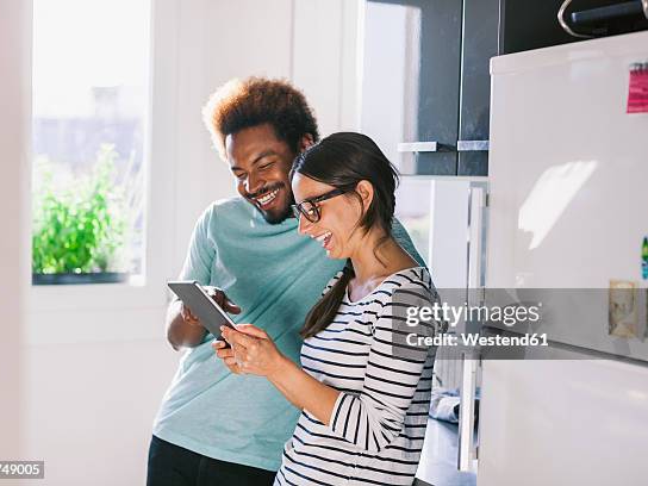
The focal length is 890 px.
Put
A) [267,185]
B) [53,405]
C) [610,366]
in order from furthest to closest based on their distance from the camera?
[53,405], [267,185], [610,366]

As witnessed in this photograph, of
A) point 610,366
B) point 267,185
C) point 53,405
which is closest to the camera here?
point 610,366

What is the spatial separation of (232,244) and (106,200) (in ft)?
4.52

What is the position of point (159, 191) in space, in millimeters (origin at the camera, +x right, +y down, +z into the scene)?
(-610, -192, 3299)

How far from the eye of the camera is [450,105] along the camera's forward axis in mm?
2081

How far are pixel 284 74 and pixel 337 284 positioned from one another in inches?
67.0

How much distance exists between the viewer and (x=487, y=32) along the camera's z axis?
1959 millimetres

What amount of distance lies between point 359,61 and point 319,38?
167 millimetres

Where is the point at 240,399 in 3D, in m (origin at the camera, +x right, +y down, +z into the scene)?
(-0.19, 0.35, 2.00)

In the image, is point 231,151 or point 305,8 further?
point 305,8

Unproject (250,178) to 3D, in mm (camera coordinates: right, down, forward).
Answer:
(-158, -140, 1918)

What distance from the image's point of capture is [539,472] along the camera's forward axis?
1.53 m

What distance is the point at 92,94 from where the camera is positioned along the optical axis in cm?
329

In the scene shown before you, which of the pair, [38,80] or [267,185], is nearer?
[267,185]

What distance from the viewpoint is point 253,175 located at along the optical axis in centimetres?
192

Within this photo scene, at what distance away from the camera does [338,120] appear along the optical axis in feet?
10.7

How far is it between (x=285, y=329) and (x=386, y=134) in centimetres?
66

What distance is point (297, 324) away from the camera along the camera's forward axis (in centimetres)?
194

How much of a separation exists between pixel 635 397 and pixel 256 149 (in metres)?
0.95

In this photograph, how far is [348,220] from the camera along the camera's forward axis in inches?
64.0

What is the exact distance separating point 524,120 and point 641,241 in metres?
0.33

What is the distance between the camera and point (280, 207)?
195 cm

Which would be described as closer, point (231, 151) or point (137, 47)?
point (231, 151)
